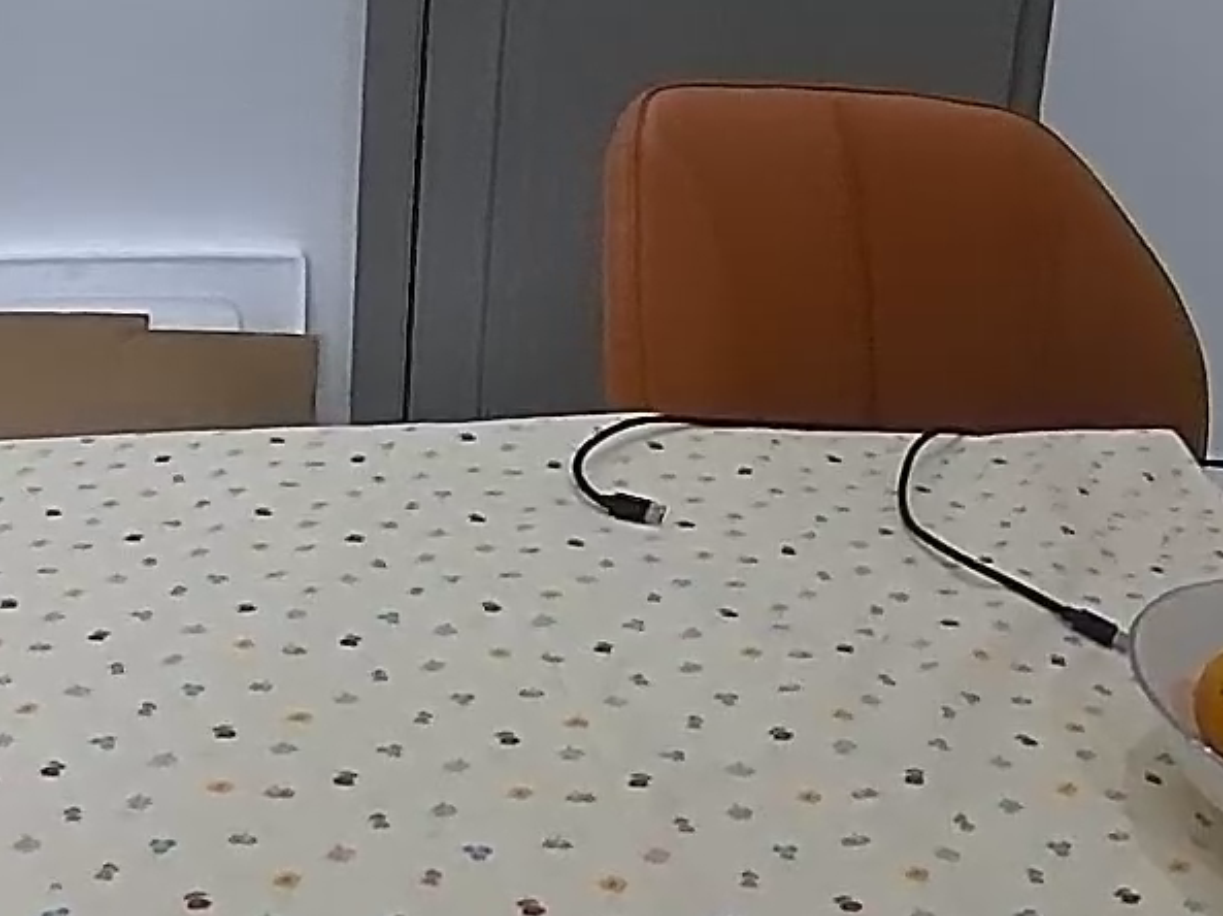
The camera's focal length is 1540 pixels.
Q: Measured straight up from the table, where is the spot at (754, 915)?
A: It's 0.000m up.
